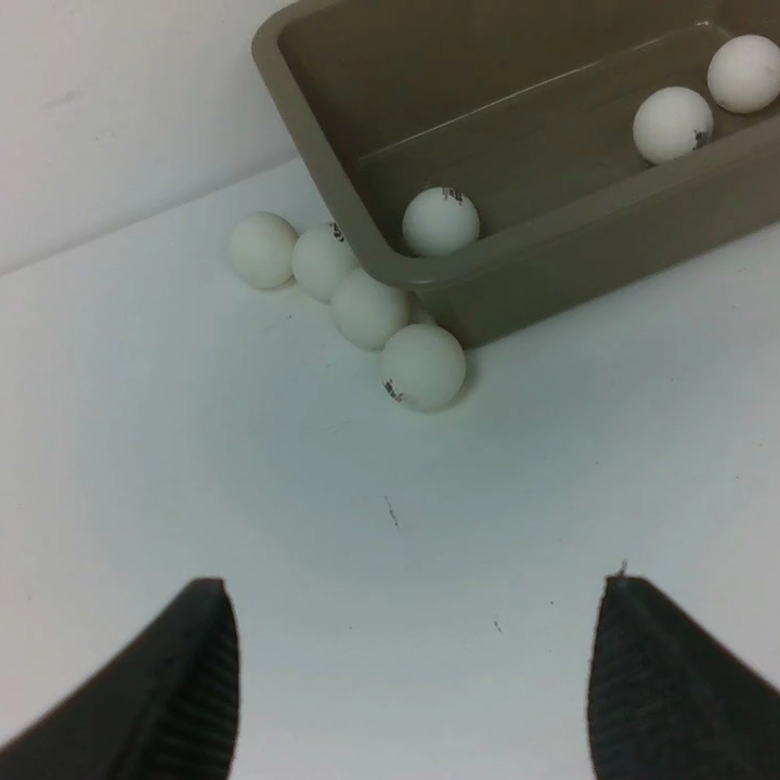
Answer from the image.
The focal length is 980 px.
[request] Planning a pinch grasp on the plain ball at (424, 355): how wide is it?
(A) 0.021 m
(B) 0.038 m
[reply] (B)
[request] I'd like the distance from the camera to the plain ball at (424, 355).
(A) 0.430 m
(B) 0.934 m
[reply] (A)
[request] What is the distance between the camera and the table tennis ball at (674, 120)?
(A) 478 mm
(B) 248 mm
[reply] (A)
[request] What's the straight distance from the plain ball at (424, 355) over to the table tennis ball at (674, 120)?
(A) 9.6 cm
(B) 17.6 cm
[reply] (B)
